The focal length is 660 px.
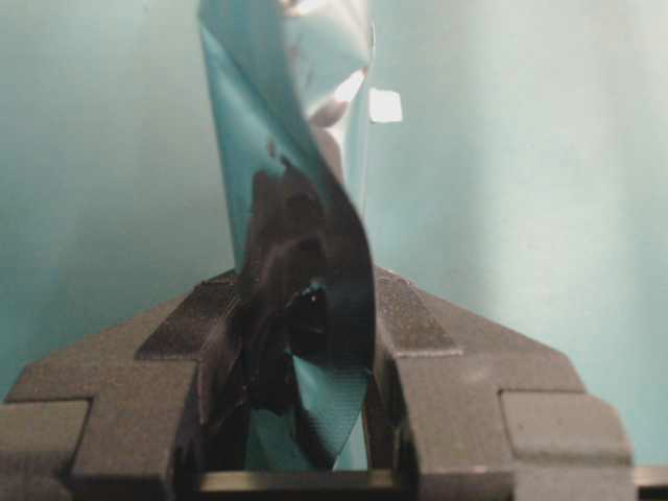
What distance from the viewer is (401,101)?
7.12 inches

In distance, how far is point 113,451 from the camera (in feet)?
0.268

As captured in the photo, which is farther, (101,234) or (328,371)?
(101,234)

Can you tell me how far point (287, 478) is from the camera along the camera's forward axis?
8.4cm

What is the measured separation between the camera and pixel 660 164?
7.24 inches

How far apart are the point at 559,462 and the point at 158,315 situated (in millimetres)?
68

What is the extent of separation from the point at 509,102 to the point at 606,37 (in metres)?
0.040

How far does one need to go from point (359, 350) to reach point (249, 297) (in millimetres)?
22

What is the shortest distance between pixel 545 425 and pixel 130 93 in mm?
133

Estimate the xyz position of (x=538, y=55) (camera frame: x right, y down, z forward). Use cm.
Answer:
(6.2, -5.5, 19.0)

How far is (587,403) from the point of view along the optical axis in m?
0.087

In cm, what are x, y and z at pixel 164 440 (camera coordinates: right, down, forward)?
(-2.0, 2.4, 8.3)

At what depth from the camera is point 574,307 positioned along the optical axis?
6.64 inches

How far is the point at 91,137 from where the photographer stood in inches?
6.57

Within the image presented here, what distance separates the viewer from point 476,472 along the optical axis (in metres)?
0.078

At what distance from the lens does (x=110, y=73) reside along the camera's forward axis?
6.79 inches

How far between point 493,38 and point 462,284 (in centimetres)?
7.4

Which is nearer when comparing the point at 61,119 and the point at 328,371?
the point at 328,371

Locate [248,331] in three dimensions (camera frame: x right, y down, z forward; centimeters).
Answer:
(-1.4, 1.6, 12.3)

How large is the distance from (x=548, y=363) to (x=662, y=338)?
3.60 inches
